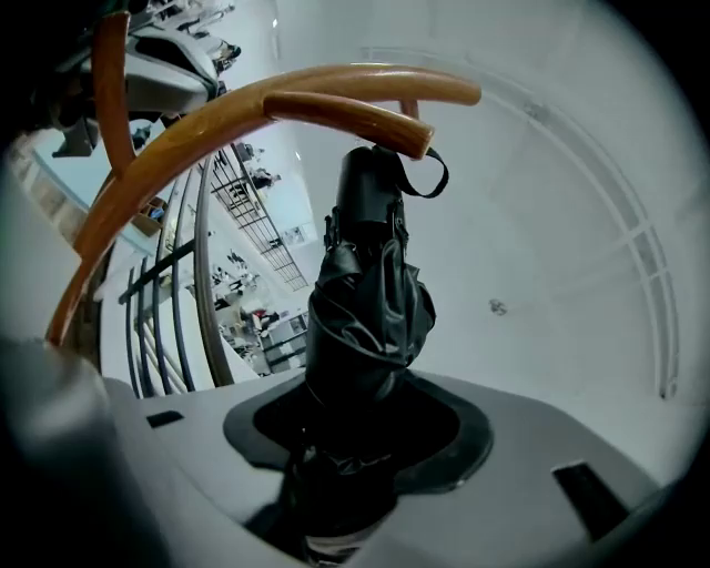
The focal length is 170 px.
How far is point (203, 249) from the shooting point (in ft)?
2.214

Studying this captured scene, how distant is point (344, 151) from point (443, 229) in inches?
95.31

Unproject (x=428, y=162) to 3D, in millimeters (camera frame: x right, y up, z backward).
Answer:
(1094, 1839, -2068)

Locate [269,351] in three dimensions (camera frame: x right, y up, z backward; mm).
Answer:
(-3566, -2714, -6225)

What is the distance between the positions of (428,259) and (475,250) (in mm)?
1063

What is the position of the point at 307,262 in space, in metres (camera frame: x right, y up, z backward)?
(-1.853, 0.893, -6.348)

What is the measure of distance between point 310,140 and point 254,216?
103.20 inches

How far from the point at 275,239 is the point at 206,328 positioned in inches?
211.36

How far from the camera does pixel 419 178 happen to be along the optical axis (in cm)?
238.6

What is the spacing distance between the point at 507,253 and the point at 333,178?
3.648m

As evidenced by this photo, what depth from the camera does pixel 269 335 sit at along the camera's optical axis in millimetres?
6414

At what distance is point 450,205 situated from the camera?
209.2cm

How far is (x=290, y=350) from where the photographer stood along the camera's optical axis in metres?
6.355

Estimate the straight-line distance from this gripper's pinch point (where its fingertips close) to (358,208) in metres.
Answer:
0.098

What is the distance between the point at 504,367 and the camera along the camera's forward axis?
2007 mm

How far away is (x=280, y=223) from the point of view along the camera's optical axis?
16.197 feet

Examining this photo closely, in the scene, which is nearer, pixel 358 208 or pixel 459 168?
pixel 358 208

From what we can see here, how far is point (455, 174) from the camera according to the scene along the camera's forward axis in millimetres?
1770

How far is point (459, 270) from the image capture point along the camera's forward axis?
243.5cm

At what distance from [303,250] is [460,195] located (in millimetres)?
5314

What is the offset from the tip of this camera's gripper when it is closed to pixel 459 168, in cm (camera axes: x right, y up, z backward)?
(131.6, 152.9, -155.1)
